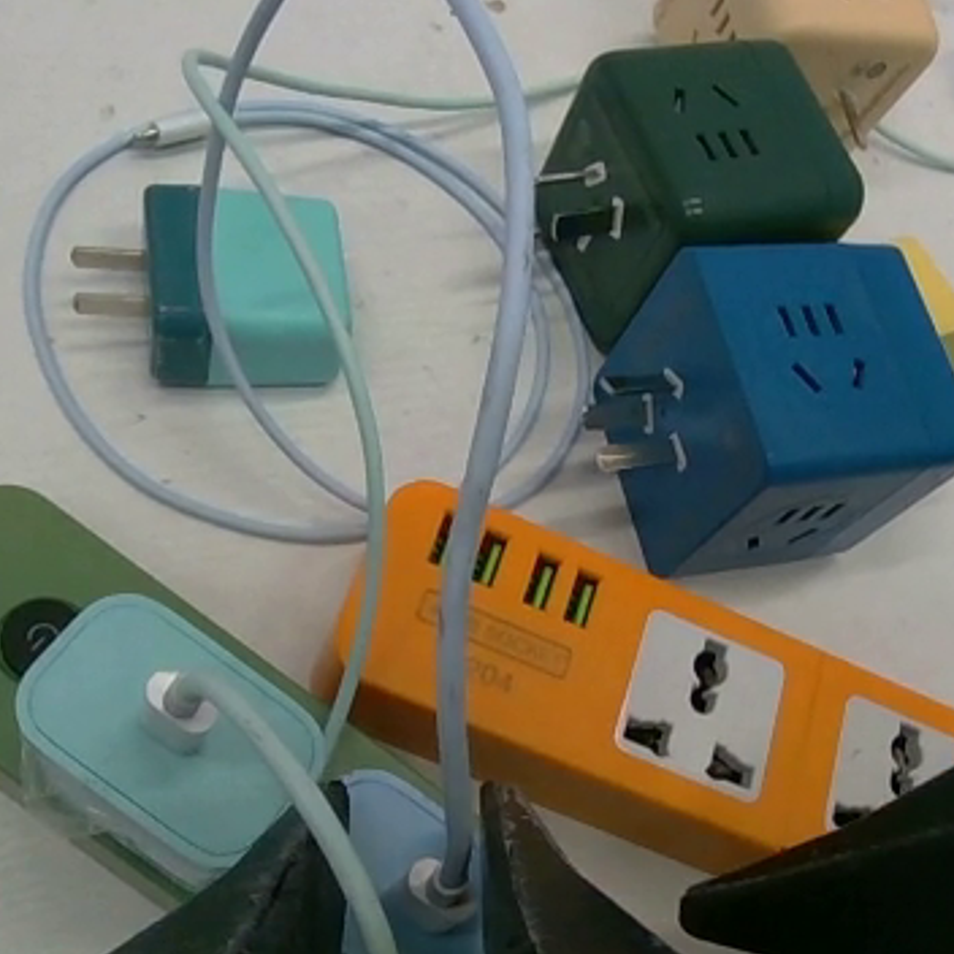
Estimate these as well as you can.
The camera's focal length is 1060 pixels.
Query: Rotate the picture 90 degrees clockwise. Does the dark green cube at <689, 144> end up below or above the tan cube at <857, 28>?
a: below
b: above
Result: b
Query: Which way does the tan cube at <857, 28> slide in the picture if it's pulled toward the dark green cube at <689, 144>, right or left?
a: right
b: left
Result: b
